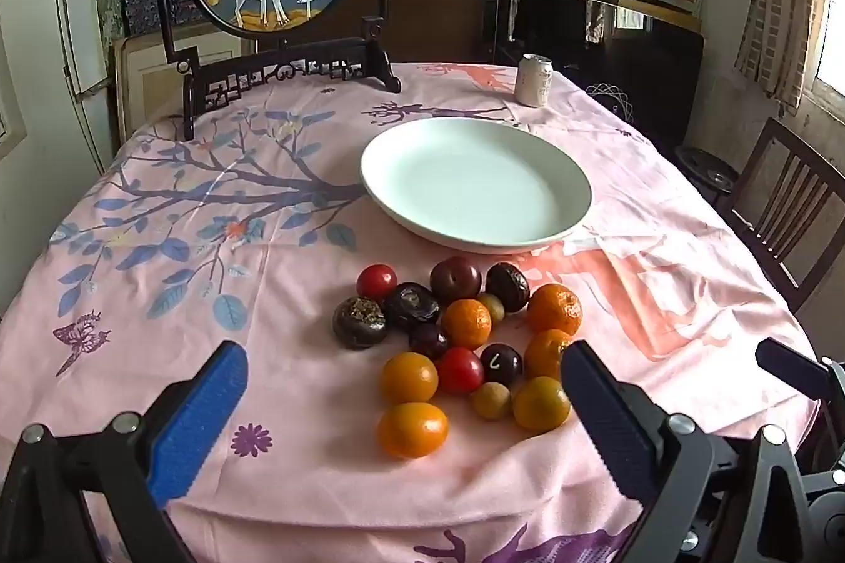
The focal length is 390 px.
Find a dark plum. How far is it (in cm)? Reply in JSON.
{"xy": [455, 277], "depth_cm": 28.8}
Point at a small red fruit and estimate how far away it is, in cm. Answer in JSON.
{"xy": [377, 282], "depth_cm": 29.4}
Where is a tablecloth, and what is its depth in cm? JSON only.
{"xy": [290, 462], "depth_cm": 19.8}
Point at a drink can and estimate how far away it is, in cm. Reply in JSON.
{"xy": [535, 80], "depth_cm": 62.3}
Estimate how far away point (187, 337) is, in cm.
26.5
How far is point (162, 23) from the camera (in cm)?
46.0
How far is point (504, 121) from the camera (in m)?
0.578
